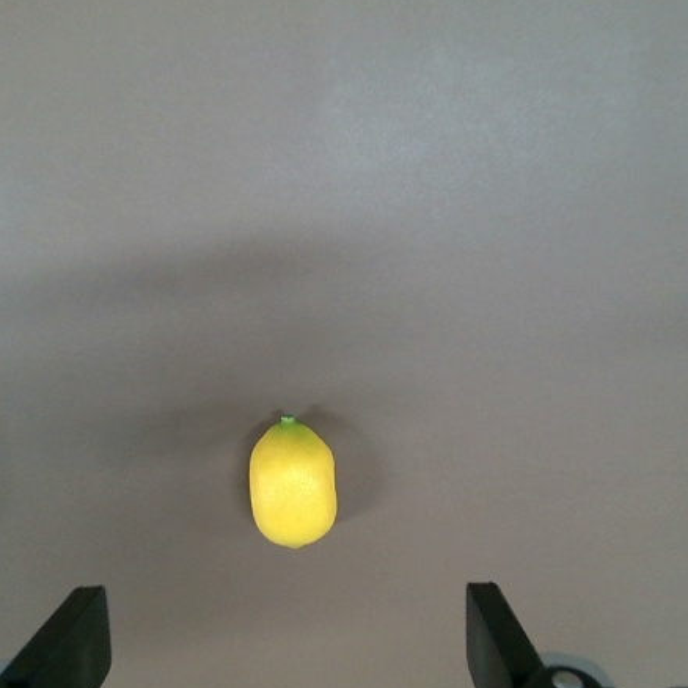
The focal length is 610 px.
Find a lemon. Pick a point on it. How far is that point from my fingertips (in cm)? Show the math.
Where the fingertips would meet: pixel (288, 593), depth: about 16.4 cm
Lemon: pixel (291, 467), depth: about 39.6 cm
Ahead = object depth - fingertip depth = 39.6 - 16.4 = 23.2 cm
Right of the fingertips: about -1.4 cm
Down from the fingertips: about 0.3 cm
Straight-line distance = sqrt(ahead^2 + right^2 + down^2) = sqrt(23.2^2 + (-1.4)^2 + 0.3^2) = 23.2 cm
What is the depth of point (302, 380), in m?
0.434
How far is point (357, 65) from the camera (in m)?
0.376
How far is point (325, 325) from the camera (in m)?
0.422
